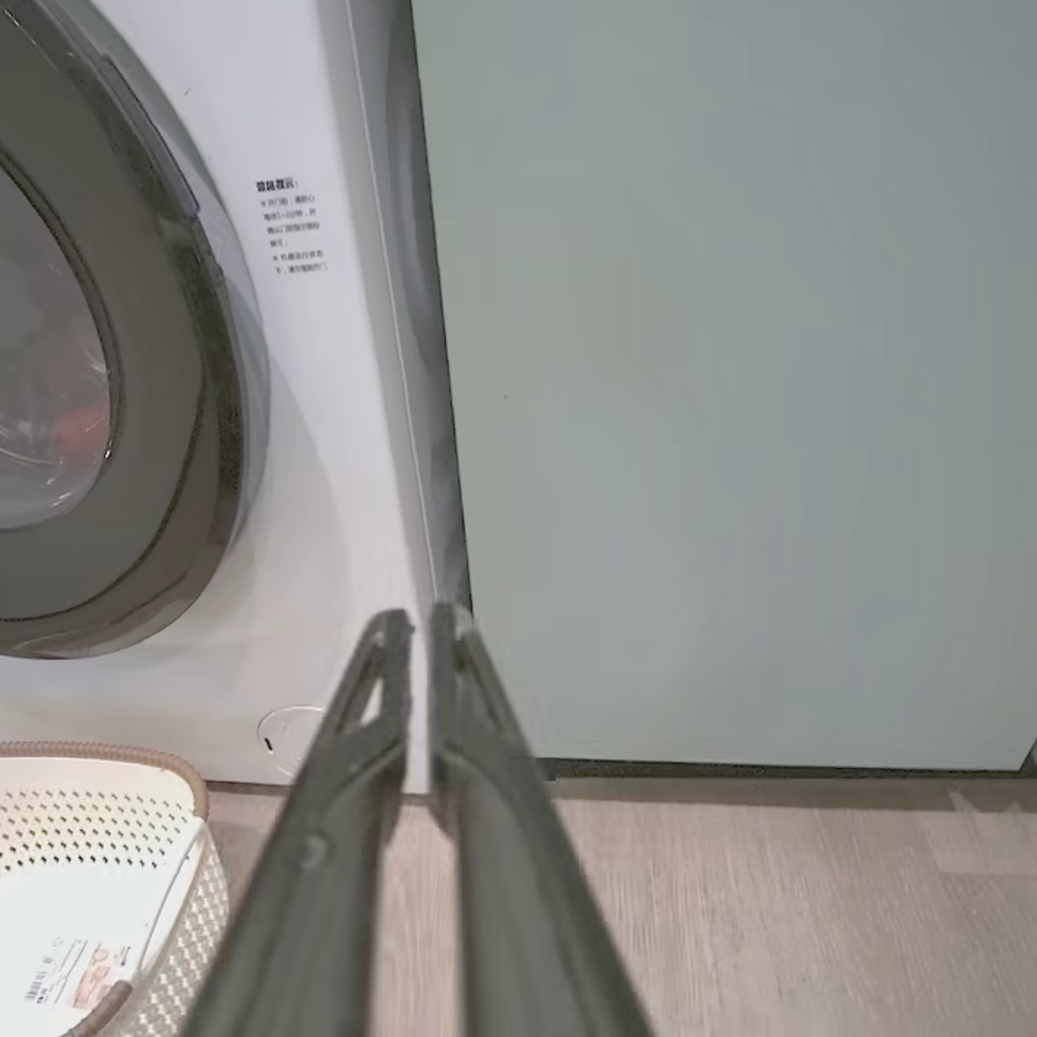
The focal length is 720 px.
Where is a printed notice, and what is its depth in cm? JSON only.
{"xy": [288, 202], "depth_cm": 36.4}
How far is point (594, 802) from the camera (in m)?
0.653
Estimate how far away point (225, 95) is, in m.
0.339
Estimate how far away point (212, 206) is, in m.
0.370
